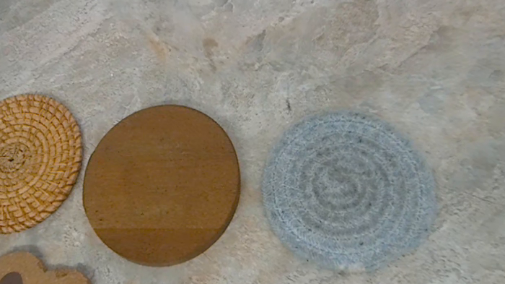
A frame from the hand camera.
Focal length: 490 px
What gripper opening do I need for the blue-grey woven round at <349, 178>? Answer: I'd say 107 mm.
How broad is the smooth wooden disc at <161, 181>? Answer: Roughly 108 mm.
Measure how far the blue-grey woven round at <349, 178> and the coiled rattan round at <17, 154> are from each other. Answer: It comes to 240 mm.
I need to know which of the blue-grey woven round at <349, 178> and the coiled rattan round at <17, 154> is farther from the camera. Answer: It would be the coiled rattan round.
